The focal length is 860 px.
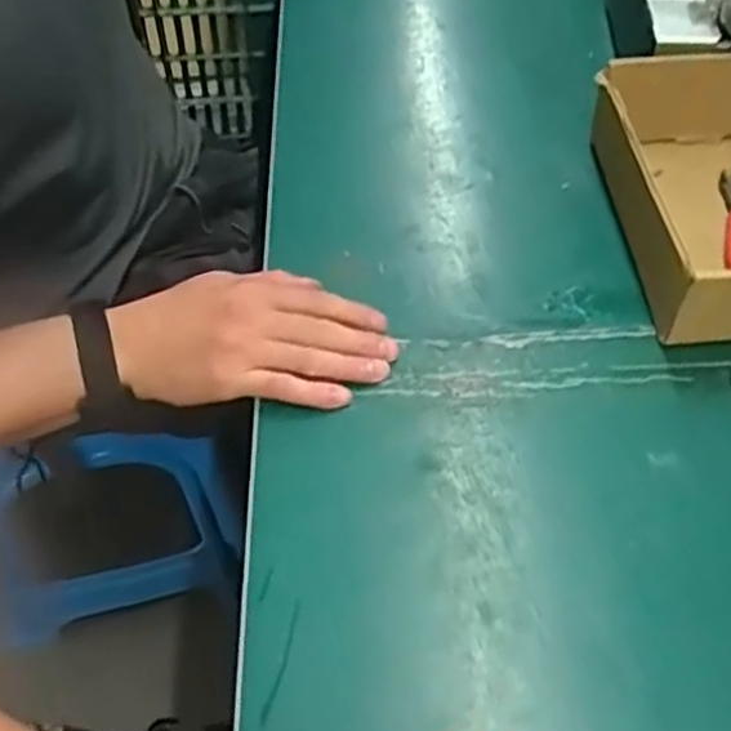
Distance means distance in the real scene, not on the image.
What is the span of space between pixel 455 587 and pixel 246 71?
730 millimetres

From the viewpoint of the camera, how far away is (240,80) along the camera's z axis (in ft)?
3.348

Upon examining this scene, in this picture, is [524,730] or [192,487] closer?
[524,730]

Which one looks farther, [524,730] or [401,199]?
[401,199]

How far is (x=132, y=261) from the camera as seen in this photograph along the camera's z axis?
0.705 metres

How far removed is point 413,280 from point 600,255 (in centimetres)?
13.2

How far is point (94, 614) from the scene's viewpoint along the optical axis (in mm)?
1116

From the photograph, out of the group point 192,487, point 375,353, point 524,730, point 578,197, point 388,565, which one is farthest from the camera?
point 192,487

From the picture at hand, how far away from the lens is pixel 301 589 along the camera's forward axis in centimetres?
46.9

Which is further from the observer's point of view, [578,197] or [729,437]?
[578,197]

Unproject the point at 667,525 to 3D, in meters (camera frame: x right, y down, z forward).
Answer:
(0.170, 0.089, 0.488)

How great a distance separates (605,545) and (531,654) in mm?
74

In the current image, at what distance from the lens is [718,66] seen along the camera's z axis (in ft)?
2.050

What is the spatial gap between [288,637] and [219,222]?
1.364 ft

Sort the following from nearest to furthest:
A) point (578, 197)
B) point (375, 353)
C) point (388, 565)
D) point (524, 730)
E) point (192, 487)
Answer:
point (524, 730), point (388, 565), point (375, 353), point (578, 197), point (192, 487)

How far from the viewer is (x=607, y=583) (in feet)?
1.543

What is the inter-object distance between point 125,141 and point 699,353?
1.446 ft

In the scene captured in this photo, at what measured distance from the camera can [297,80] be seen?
827 mm

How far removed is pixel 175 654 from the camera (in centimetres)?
107.8

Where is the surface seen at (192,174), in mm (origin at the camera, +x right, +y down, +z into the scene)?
(-152, -170, 755)

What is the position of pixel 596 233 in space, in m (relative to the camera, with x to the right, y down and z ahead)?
(0.165, -0.094, 0.605)

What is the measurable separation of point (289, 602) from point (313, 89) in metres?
0.532

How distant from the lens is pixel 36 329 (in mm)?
523
